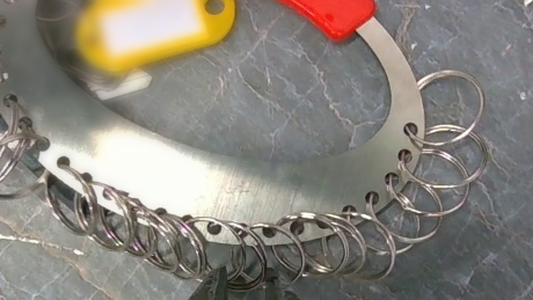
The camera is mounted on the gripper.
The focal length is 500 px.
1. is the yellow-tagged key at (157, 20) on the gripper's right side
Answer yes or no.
no
